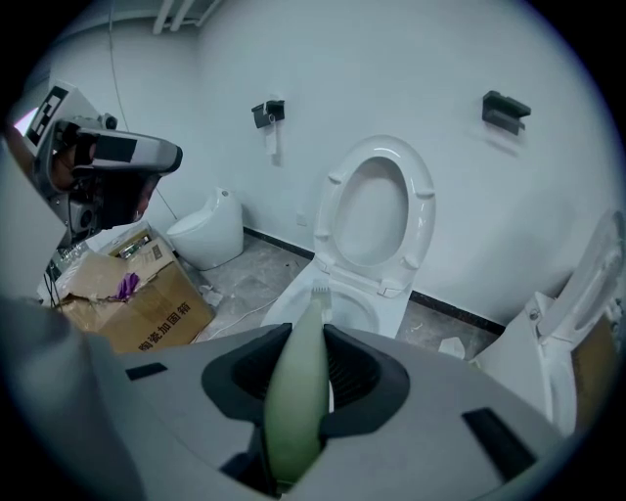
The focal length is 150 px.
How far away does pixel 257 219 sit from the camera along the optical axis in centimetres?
139.8

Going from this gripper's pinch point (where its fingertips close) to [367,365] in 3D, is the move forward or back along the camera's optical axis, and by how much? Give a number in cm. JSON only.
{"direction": "back", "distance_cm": 4.5}

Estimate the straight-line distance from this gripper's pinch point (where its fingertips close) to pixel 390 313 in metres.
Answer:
0.412

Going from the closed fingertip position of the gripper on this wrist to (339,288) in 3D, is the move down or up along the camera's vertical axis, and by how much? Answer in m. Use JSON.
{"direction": "down", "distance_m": 0.071}

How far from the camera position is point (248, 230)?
1595mm

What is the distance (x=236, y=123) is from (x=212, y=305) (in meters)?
1.401

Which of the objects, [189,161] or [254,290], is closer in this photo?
[254,290]

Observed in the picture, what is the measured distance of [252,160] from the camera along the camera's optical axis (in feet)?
3.333

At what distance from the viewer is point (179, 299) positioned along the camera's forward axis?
591 millimetres

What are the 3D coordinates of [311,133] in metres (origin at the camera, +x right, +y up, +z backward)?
(0.011, 0.655, -0.680)

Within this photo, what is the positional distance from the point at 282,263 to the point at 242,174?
2.887 ft

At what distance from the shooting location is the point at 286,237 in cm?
128.5

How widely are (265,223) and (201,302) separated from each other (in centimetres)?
87.9

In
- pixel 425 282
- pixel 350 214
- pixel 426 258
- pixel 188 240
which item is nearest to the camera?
pixel 350 214

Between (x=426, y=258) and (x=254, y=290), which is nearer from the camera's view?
(x=426, y=258)

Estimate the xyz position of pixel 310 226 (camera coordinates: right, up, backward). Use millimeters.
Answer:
(7, 193, -1058)

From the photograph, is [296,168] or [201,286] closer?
[296,168]

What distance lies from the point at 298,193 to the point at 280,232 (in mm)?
449

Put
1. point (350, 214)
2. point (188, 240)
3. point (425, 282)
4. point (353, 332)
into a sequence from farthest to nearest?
1. point (188, 240)
2. point (425, 282)
3. point (350, 214)
4. point (353, 332)

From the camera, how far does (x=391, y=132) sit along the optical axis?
485 mm

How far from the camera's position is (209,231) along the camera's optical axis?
101.9 cm

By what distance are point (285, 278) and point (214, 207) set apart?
780mm

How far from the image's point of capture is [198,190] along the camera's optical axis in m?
1.343

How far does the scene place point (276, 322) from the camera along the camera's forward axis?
1.335ft

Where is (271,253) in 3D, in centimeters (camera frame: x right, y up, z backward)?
(-35.4, -0.6, -134.6)

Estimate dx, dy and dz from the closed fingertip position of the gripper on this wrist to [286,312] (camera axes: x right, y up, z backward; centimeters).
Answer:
(-6.7, -13.4, -33.9)

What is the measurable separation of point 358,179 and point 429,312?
929 millimetres
